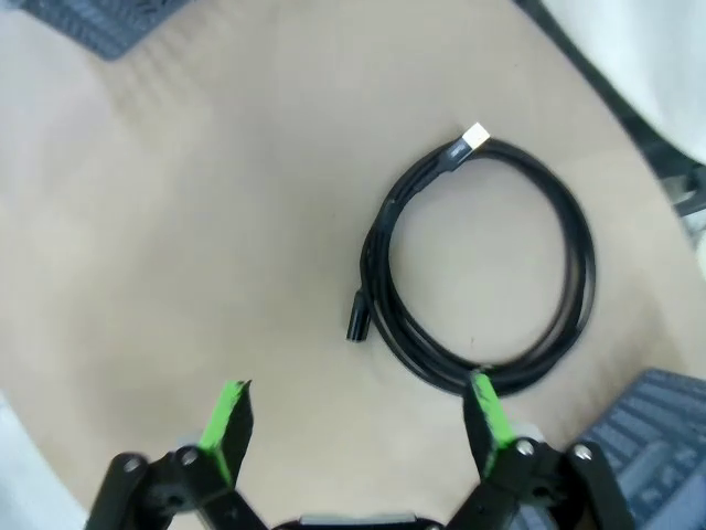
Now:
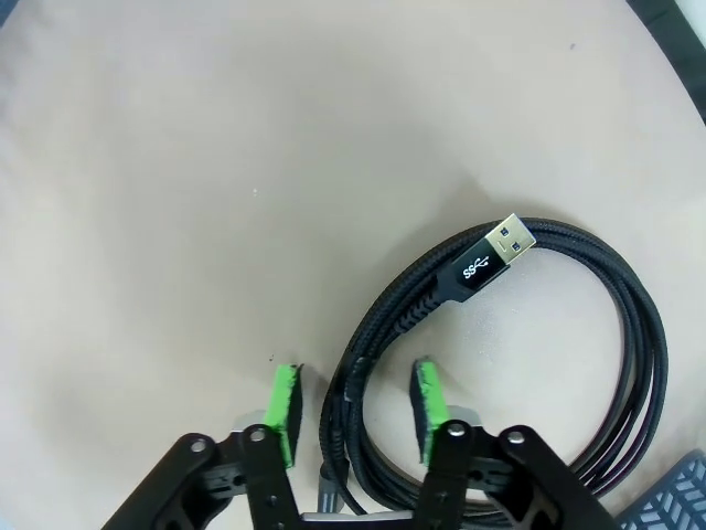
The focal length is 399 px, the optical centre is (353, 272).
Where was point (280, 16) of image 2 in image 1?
[366, 36]
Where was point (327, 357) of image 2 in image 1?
[370, 214]
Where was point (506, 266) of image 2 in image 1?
[474, 151]
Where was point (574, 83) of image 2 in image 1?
[517, 82]
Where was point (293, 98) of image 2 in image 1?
[369, 75]
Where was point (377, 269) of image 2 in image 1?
[405, 164]
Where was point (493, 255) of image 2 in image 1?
[466, 145]
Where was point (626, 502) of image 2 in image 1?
[594, 407]
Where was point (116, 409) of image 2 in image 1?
[208, 250]
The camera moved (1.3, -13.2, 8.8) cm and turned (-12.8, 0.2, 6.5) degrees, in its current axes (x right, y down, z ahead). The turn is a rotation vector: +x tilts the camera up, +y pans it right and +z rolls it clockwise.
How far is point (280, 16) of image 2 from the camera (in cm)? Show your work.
Match in image 1: (366, 36)
Lens distortion: too large to triangulate
Estimated depth ≈ 12.6 cm
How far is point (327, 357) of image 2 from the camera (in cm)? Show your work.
Match in image 1: (370, 214)
Lens distortion: small
Without the rotation = (370, 214) rotated by (12.8, -0.2, -6.5) degrees = (357, 117)
Disparity in y = 117 - 357 = -240 px
Pixels from centre = 117 - 272 = -155 px
Depth = (focal length * move down - pixels from centre * move ahead) / disparity = (399 * (-13.2) - (-155) * 8.8) / (-240) = (-5266.8 - (-1364)) / (-240) = -3902.8 / (-240) = 16.3 cm
